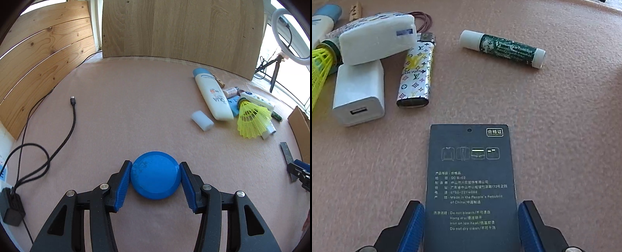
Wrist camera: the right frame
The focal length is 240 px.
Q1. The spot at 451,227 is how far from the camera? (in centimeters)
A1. 11.1 cm.

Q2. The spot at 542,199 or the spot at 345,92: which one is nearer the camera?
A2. The spot at 542,199.

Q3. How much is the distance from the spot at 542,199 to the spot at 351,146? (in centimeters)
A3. 12.6 cm.

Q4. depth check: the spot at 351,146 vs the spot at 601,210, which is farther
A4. The spot at 351,146.

